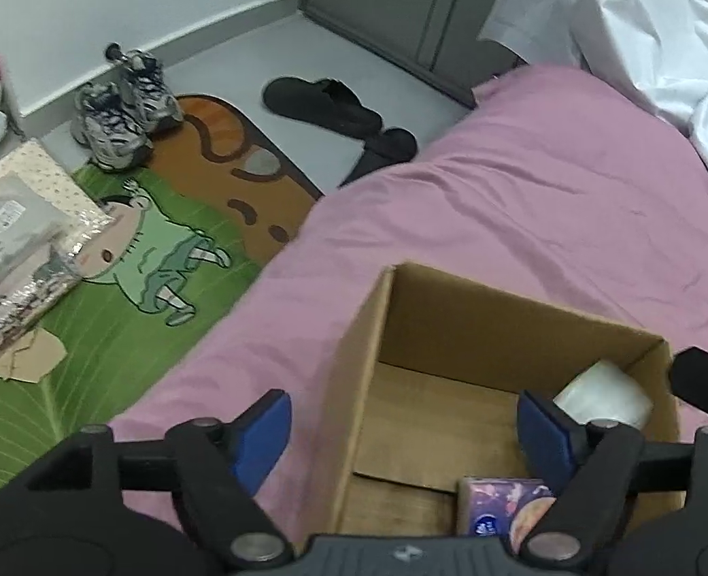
### Where along the depth axis is the small purple printed pack at <504, 504>, counting from the camera in mm?
~227 millimetres.

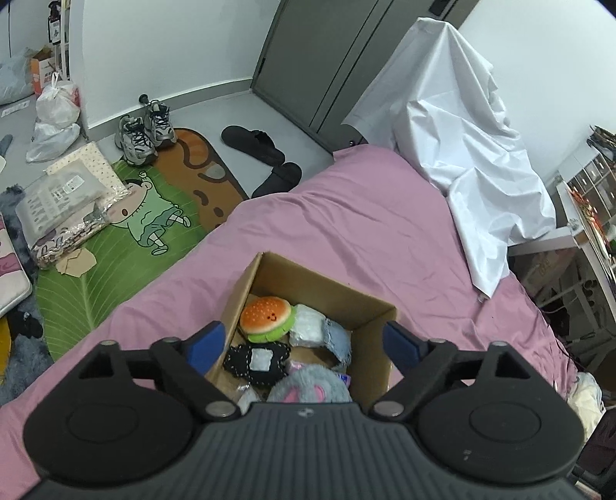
### Where along the depth axis is the pink bed sheet at <370, 214>, counting from the camera in mm?
~462 millimetres.

